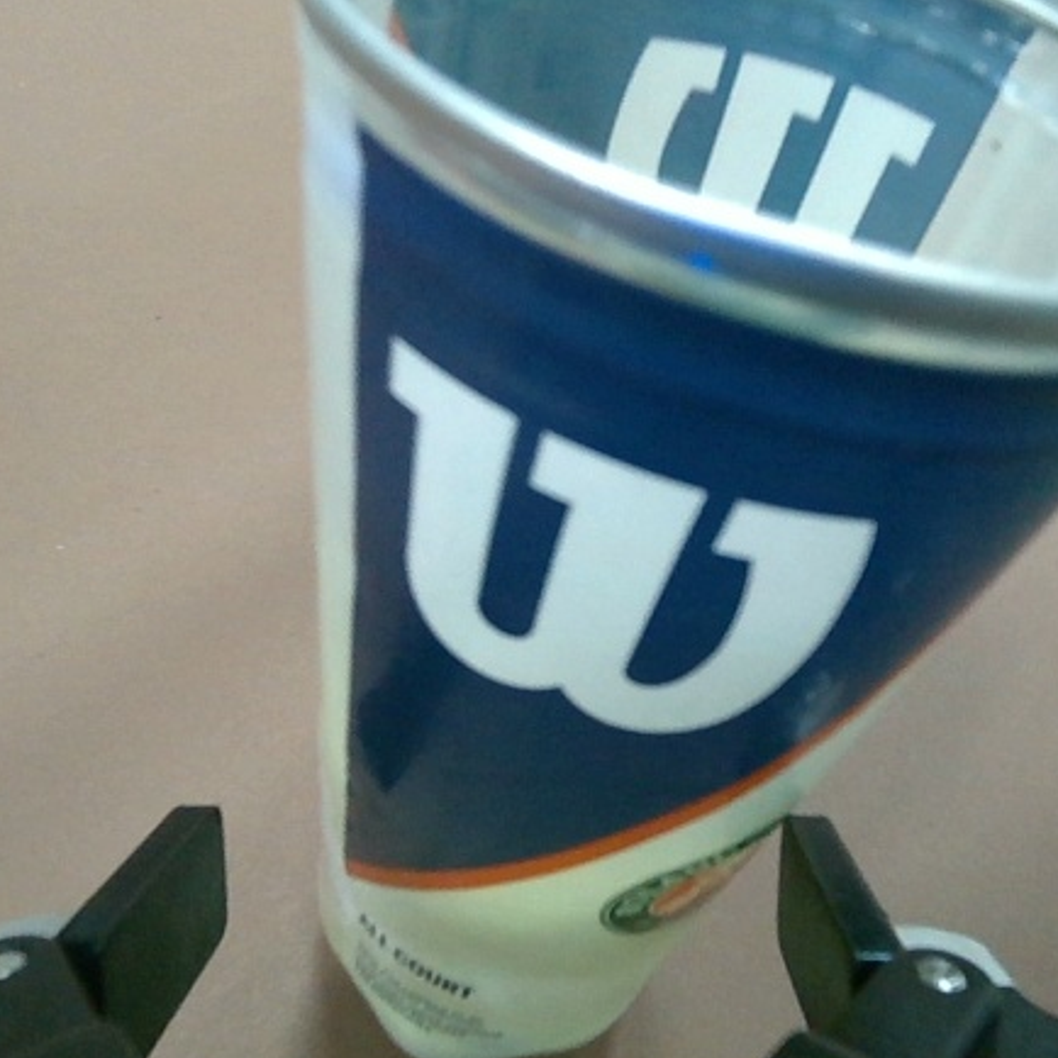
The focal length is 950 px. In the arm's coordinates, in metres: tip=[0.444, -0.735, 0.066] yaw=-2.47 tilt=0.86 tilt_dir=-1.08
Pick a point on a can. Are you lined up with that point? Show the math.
Can: pixel (759, 252)
Going straight down, the gripper lands at: (464, 989)
Gap right in the image ≈ 0.001 m
Gap up in the image ≈ -0.011 m (measured in the arm's xy plane; from this camera angle, the point appears above the landing spot)
Image right, in the arm's axes = (cos(yaw), sin(yaw)) = (cos(-2.47), sin(-2.47)) = (-0.783, -0.622)
Image up, in the arm's axes = (-sin(yaw), cos(yaw)) = (0.622, -0.783)
Move = gap right × image right + gap up × image up = 0.001 × (-0.783, -0.622) + (-0.011) × (0.622, -0.783) = (-0.008, 0.008) m
New position = tip + move = (0.444, -0.735) + (-0.008, 0.008) = (0.436, -0.727) m
Distance to move = √((-0.008)² + 0.008²) = 0.011 m
Lined up (within 0.02 m)? 0.011 < 0.02, so yes
